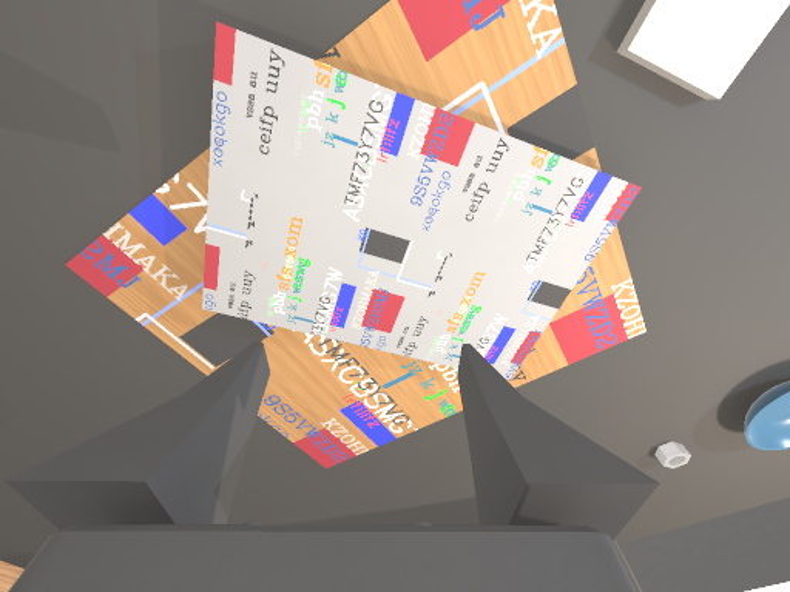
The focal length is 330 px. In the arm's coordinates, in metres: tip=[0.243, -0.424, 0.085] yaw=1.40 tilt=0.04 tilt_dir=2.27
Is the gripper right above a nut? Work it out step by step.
Nut: pixel (673, 455)
Spot straight below the gripper: (370, 258)
Error right in the image ≈ 0.318 m
Error up in the image ≈ -0.233 m
Image right, in the arm's axes = (cos(yaw), sin(yaw)) = (cos(1.40), sin(1.40)) = (0.170, 0.985)
Image up, in the arm's axes = (-sin(yaw), cos(yaw)) = (-0.985, 0.170)
Move = error right · image right + error up · image up = 0.318 · (0.170, 0.985) + (-0.233) · (-0.985, 0.170) = (0.284, 0.274) m
New position = tip + move = (0.243, -0.424) + (0.284, 0.274) = (0.527, -0.150) m
Distance to move = √(0.284² + 0.274²) = 0.395 m
Lined up (within 0.02 m)? 0.395 ≥ 0.02, so no
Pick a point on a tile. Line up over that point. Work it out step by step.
Tile: pixel (699, 39)
Spot straight below the gripper: (370, 258)
Error right in the image ≈ 0.173 m
Error up in the image ≈ 0.119 m
Image right, in the arm's axes = (cos(yaw), sin(yaw)) = (cos(1.40), sin(1.40)) = (0.170, 0.985)
Image up, in the arm's axes = (-sin(yaw), cos(yaw)) = (-0.985, 0.170)
Move = error right · image right + error up · image up = 0.173 · (0.170, 0.985) + 0.119 · (-0.985, 0.170) = (-0.088, 0.191) m
New position = tip + move = (0.243, -0.424) + (-0.088, 0.191) = (0.155, -0.233) m
Distance to move = √((-0.088)² + 0.191²) = 0.210 m
Lined up to begin with (within 0.02 m)? 0.210 ≥ 0.02, so no
